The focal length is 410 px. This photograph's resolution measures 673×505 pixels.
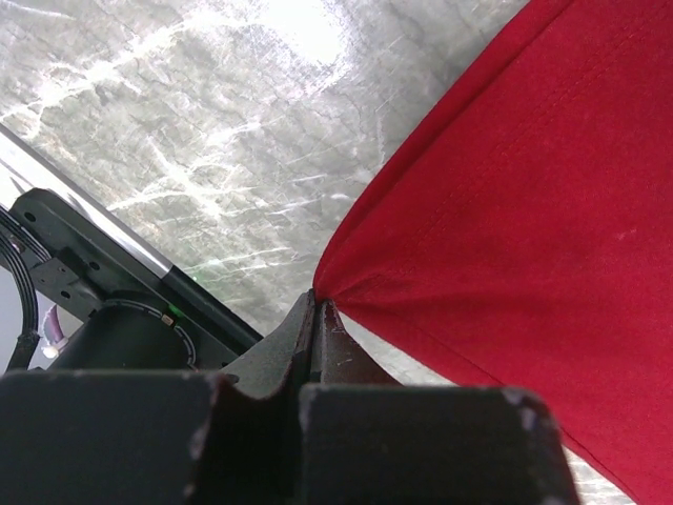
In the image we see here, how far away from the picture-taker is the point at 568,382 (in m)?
0.22

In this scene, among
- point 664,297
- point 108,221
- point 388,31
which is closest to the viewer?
point 388,31

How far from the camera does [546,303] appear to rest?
0.19 meters

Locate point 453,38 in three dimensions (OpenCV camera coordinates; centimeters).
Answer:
(4.3, -7.9, 14.8)

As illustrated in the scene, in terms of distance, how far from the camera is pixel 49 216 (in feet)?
0.72

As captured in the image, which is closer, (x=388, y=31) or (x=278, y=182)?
(x=388, y=31)

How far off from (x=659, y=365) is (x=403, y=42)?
0.657ft

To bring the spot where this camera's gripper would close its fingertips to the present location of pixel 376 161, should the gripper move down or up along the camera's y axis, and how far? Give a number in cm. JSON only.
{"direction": "up", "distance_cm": 5.9}

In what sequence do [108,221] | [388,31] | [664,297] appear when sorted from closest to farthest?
[388,31] < [664,297] < [108,221]

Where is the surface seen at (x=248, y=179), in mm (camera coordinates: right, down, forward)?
(-41, -36, 197)

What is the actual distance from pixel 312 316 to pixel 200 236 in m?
0.13

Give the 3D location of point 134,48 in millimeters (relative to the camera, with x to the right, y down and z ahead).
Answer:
(-83, -85, 169)

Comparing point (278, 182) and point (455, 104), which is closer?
point (455, 104)

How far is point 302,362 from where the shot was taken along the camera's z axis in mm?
87

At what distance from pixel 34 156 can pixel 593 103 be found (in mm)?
255

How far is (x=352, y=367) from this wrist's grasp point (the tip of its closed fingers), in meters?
0.07

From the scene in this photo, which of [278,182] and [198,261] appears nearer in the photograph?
[278,182]

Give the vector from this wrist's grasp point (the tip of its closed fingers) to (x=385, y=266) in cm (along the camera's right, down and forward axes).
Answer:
(2.9, -1.2, 3.7)

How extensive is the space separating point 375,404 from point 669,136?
17.4 centimetres

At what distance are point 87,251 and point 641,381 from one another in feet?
1.01

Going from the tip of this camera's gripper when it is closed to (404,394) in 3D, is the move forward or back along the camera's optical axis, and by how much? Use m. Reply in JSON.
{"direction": "back", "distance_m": 0.116}

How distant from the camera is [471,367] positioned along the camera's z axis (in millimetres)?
218

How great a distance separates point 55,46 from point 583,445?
342mm

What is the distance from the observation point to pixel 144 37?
0.17m

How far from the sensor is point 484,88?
151 mm

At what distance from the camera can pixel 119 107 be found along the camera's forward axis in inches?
7.30

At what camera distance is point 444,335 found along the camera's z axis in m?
0.21
